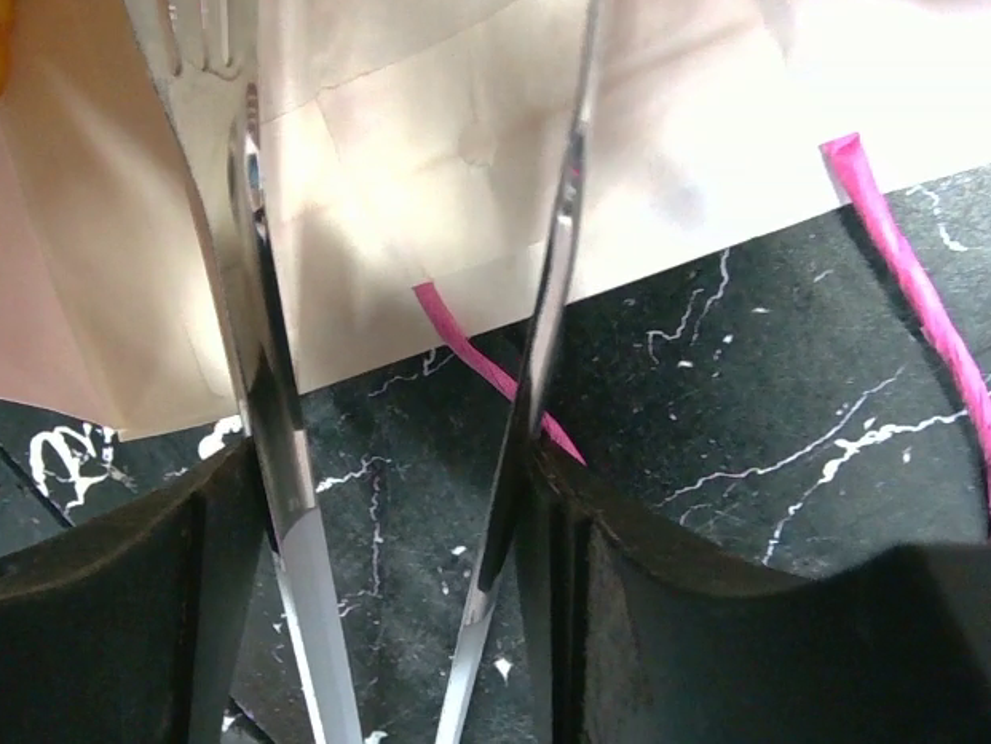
Relative to the end effector, the paper bag at (442,72) falls on the right.
The forward distance from the fingertips along the gripper's axis to the paper bag at (442,72) is 0.05 meters.
